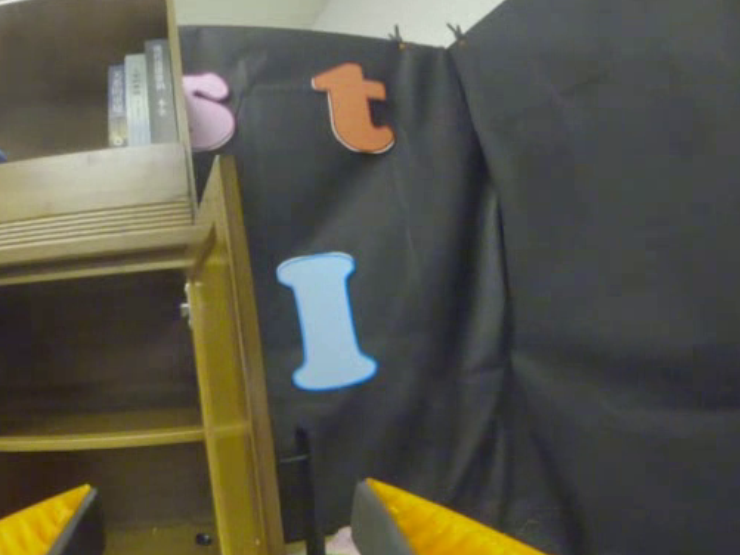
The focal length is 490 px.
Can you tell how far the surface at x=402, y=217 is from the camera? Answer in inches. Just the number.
44.5

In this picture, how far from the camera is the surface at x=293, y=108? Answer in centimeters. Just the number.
110.8

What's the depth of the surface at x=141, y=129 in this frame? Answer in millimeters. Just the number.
642

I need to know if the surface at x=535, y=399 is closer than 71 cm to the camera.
nope

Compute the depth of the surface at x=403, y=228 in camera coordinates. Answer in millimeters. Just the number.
1124

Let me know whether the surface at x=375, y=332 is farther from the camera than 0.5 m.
yep

